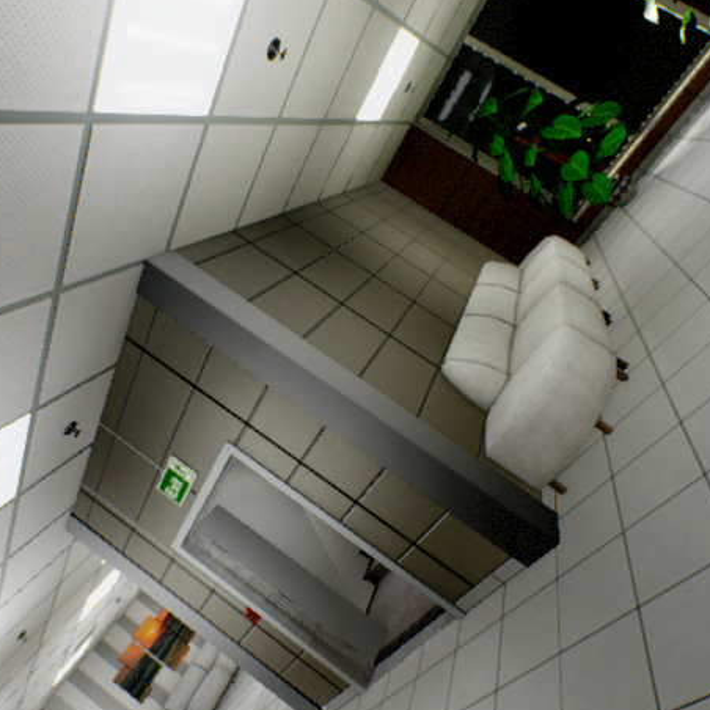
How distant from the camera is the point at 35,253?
94.7 inches

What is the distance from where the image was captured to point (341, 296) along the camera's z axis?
4.54 m

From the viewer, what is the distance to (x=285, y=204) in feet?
17.4

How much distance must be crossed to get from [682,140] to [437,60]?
334cm

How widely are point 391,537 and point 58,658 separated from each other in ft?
28.6

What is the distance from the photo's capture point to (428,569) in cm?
370

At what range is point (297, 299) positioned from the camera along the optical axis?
13.4ft

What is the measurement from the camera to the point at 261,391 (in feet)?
11.7

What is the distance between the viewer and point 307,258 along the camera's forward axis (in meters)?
4.81

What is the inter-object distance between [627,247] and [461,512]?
4.18m

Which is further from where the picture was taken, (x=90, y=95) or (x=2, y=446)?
(x=2, y=446)

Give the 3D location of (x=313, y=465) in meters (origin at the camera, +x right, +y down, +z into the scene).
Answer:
(-0.32, 0.82, 3.67)

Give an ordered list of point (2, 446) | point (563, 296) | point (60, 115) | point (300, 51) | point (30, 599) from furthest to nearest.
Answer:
1. point (30, 599)
2. point (563, 296)
3. point (300, 51)
4. point (2, 446)
5. point (60, 115)

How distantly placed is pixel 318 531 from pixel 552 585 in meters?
3.96

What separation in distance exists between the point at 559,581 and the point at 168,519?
128 inches

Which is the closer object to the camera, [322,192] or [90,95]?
[90,95]

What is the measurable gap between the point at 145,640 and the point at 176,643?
0.82m

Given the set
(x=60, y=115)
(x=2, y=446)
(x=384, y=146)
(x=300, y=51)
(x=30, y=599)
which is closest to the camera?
(x=60, y=115)

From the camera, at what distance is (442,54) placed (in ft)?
24.6

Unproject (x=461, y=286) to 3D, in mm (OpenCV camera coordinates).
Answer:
(1275, -837, 6432)

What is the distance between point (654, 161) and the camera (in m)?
7.46

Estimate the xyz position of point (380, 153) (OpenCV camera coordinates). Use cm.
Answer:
(34, -301, 769)

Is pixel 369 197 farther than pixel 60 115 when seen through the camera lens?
Yes
